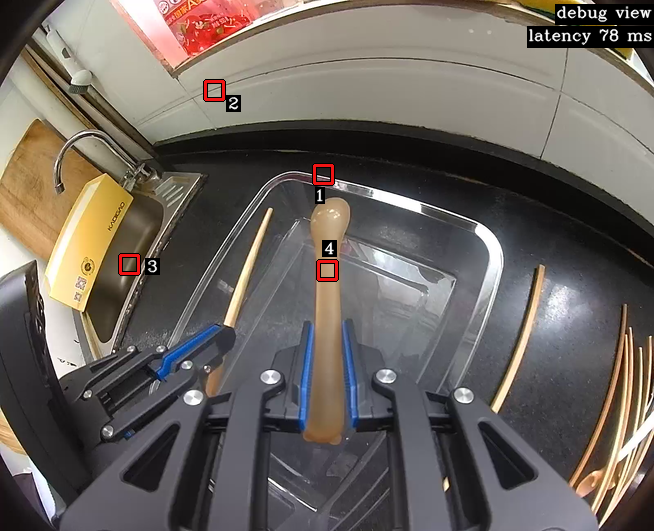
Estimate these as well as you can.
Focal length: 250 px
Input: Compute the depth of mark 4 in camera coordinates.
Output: about 13.3 centimeters
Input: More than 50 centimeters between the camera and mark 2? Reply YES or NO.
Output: NO
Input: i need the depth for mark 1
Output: about 26.6 centimeters
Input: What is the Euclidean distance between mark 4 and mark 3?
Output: about 41.2 centimeters
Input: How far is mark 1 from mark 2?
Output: about 20.1 centimeters
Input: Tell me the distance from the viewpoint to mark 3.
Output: about 34.3 centimeters
